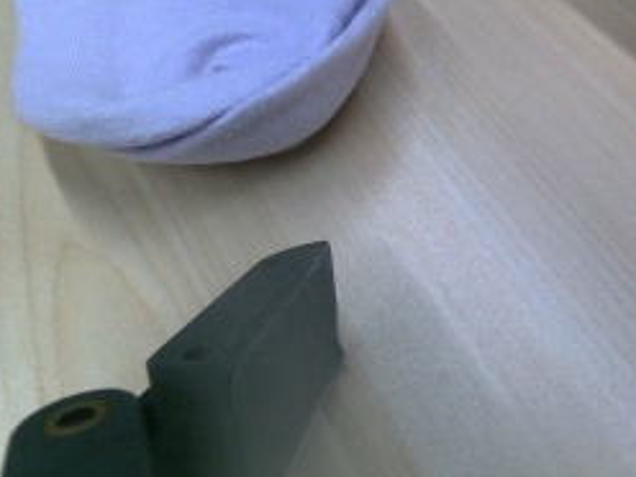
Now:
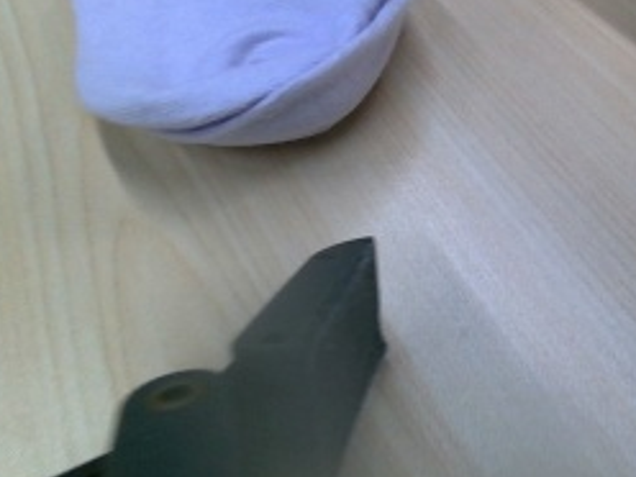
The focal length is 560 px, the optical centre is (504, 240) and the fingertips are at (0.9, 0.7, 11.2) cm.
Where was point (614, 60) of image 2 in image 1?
[608, 72]
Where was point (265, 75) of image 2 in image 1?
[225, 88]
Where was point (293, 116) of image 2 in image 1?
[256, 134]
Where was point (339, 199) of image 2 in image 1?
[308, 222]
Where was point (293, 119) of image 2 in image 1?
[256, 136]
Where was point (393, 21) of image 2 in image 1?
[370, 28]
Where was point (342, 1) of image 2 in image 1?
[315, 2]
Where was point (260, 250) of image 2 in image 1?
[219, 277]
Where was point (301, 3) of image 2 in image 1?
[270, 3]
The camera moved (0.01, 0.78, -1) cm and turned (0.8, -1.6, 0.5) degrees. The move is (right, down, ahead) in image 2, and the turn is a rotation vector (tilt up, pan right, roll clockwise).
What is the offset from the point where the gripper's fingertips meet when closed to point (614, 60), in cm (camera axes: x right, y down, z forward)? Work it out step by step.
Match in image 1: (608, 72)
Lens distortion: small
With the camera's turn undone = (608, 72) rotated by (-0.8, 1.6, -0.5) degrees = (622, 79)
Disparity in y = 79 - 60 = 19 px
Pixels from centre = 79 - 240 = -161 px
Depth = (focal length * move down - pixels from centre * move ahead) / disparity = (560 * 0.78 - (-161) * (-1)) / 19 = (436.8 - 161) / 19 = 275.8 / 19 = 14.5 cm
Right of the camera = (x - centre x) * depth / focal length = (614 - 504) * 14.5 / 560 = 2.8 cm
Down from the camera = (y - centre y) * depth / focal length = (60 - 240) * 14.5 / 560 = -4.7 cm
Offset = (right, down, depth) - fingertips = (2.8, -4.7, 14.5) - (0.9, 0.7, 11.2) = (1.9, -5.4, 3.3) cm
Between the fingers? no
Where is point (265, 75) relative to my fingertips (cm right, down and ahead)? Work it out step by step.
Match in image 1: (225, 88)
Lens distortion: small
With the camera's turn undone = (225, 88) rotated by (-0.8, 1.6, -0.5) degrees = (244, 101)
Disparity in y = 101 - 75 = 26 px
Pixels from centre = 101 - 240 = -139 px
Depth = (focal length * move down - pixels from centre * move ahead) / disparity = (560 * 0.78 - (-139) * (-1)) / 26 = (436.8 - 139) / 26 = 297.8 / 26 = 11.5 cm
Right of the camera = (x - centre x) * depth / focal length = (265 - 504) * 11.5 / 560 = -4.9 cm
Down from the camera = (y - centre y) * depth / focal length = (75 - 240) * 11.5 / 560 = -3.4 cm
Offset = (right, down, depth) - fingertips = (-4.9, -3.4, 11.5) - (0.9, 0.7, 11.2) = (-5.8, -4.1, 0.3) cm
Between the fingers? no
